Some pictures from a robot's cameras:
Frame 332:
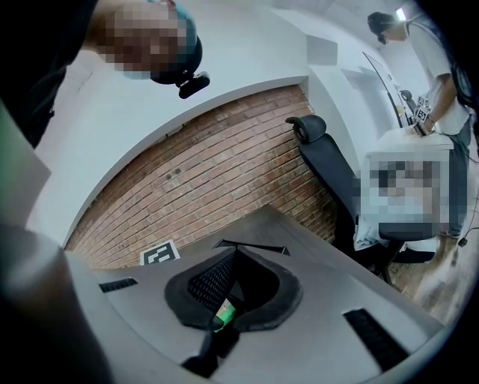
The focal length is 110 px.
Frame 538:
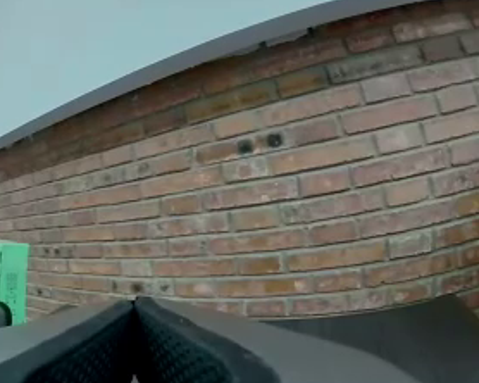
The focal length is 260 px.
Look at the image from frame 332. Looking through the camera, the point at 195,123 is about 62.5 centimetres away.
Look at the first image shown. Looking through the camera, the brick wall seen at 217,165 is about 65.9 centimetres away.
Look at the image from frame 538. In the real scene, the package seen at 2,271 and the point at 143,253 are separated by 65.0 centimetres, point to point.
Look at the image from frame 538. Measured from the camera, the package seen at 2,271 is 11.1 centimetres away.
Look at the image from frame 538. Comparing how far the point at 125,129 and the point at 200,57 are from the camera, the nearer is the point at 200,57.
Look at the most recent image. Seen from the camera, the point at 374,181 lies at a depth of 62.7 centimetres.
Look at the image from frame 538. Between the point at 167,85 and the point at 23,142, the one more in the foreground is the point at 167,85.
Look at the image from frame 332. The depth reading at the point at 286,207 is 71.5 centimetres.
